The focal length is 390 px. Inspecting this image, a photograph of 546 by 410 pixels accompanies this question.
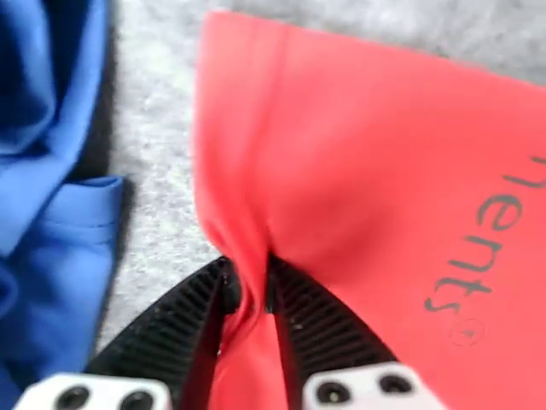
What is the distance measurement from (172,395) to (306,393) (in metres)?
0.026

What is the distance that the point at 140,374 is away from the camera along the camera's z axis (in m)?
0.081

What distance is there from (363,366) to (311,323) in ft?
0.053

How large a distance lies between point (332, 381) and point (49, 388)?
0.173 ft

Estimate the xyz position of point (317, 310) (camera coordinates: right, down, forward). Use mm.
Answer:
(14, 28, 98)

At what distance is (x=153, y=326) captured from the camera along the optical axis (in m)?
0.094

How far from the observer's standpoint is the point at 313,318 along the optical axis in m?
0.096

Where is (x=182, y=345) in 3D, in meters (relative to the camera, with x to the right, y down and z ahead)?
(-0.018, 0.033, 0.089)

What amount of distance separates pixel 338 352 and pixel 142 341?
0.146ft

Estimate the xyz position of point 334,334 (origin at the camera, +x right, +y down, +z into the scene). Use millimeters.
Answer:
(17, 31, 91)

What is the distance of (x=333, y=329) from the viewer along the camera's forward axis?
92mm

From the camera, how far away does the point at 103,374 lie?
0.080m

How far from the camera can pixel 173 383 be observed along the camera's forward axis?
3.10 inches

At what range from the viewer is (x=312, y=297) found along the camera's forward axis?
0.104 m

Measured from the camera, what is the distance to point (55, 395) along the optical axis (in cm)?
7.0

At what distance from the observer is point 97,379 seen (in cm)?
7.5
